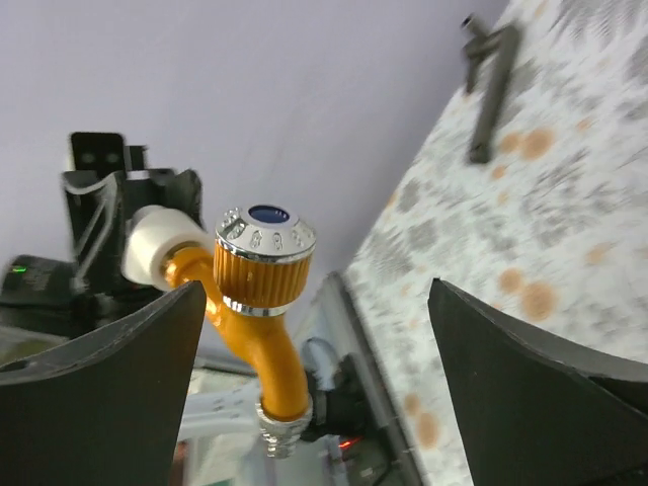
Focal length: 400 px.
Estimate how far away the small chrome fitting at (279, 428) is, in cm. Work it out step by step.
True size: about 1.9 cm
Edges: (261, 431), (305, 426)
Size in the image = sqrt((305 - 261)^2 + (431 - 426)^2) = 44 px
Depth = focal length * true size / size in the image = 400 * 1.9 / 44 = 17.3 cm
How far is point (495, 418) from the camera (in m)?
0.097
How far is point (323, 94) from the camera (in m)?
0.646
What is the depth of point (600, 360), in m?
0.076
